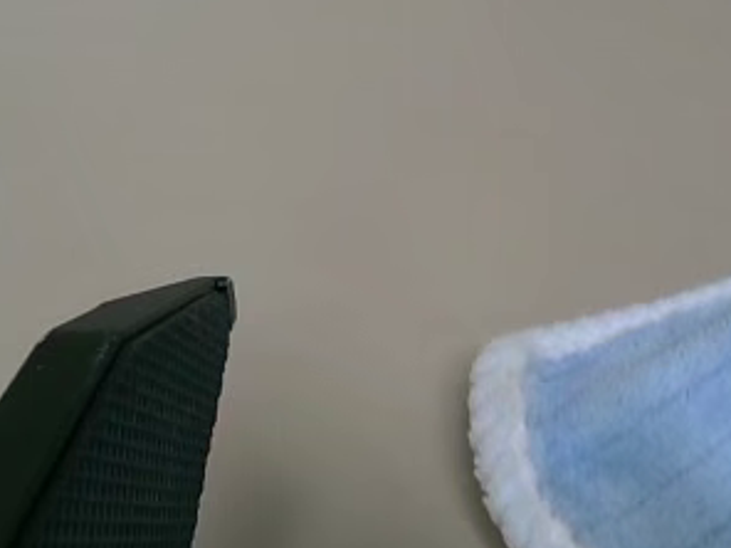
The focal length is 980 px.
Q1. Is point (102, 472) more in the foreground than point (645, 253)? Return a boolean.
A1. true

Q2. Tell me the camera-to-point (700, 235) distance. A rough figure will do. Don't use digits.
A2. nine inches

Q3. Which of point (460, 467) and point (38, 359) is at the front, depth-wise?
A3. point (38, 359)

